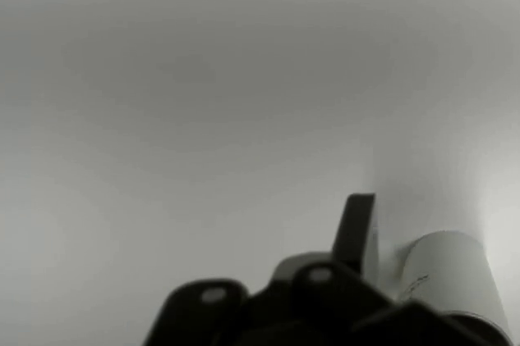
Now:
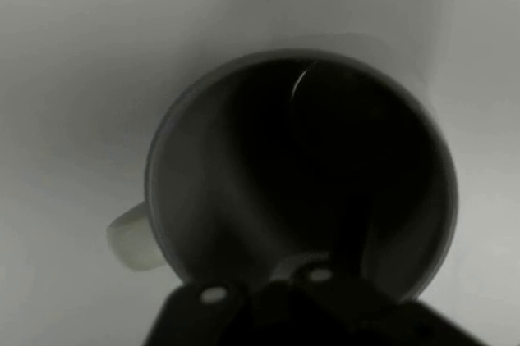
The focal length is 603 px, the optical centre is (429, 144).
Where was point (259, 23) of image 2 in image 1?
[388, 240]
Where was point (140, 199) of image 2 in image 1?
hidden
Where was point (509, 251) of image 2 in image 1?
out of view
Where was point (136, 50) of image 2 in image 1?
hidden
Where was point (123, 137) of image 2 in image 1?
hidden
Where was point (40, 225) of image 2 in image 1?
out of view
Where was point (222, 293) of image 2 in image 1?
on the gripper
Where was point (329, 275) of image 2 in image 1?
on the gripper
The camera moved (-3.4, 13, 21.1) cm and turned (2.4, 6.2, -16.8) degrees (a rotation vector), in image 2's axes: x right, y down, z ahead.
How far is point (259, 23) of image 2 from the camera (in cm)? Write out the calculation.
In image 1: (388, 240)
Lens distortion: small
Without the rotation = (388, 240) rotated by (-2.4, -6.2, 16.8) degrees = (292, 241)
Disparity in y = 241 - 23 = 218 px
Pixels from centre = 241 - 144 = 97 px
Depth = (focal length * move down - pixels from centre * move ahead) / disparity = (603 * 13 - 97 * 21.1) / 218 = (7839 - 2046.7) / 218 = 5792.3 / 218 = 26.6 cm
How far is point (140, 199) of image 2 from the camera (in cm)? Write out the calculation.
In image 1: hidden, so can't triangulate
Depth by eye ~ 28.7 cm
